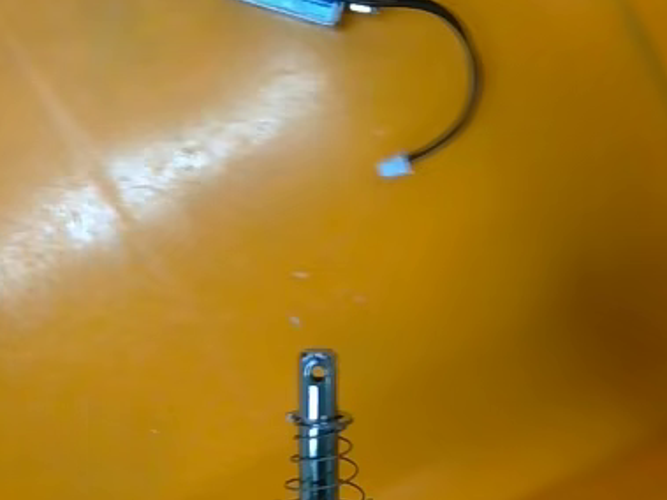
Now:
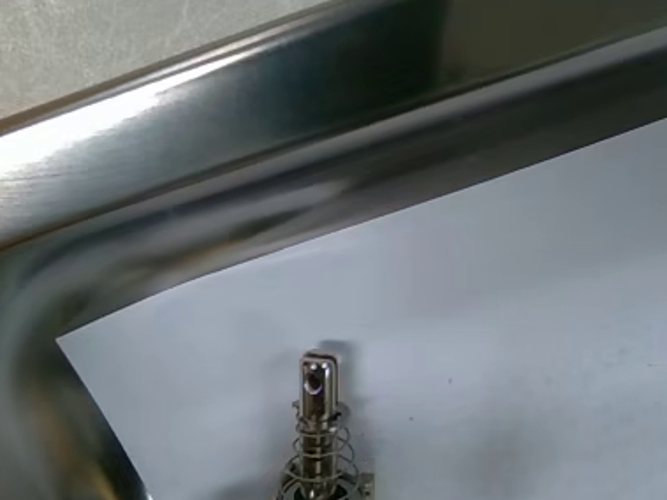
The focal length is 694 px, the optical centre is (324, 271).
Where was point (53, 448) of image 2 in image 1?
out of view
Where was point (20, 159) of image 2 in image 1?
out of view
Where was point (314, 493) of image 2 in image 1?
moved
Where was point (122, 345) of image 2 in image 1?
out of view
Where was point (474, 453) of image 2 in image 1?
out of view
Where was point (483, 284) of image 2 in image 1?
out of view
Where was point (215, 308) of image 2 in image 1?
out of view
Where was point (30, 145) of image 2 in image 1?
out of view
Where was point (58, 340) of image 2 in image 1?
out of view
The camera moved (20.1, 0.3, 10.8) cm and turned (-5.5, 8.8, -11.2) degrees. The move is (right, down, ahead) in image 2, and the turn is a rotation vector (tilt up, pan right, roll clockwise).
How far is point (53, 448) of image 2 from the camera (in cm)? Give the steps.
Match in image 1: out of view, so can't triangulate
Depth by eye ≈ 10.5 cm
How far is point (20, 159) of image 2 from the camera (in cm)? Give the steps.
Match in image 1: out of view, so can't triangulate
Depth by eye ≈ 7.1 cm
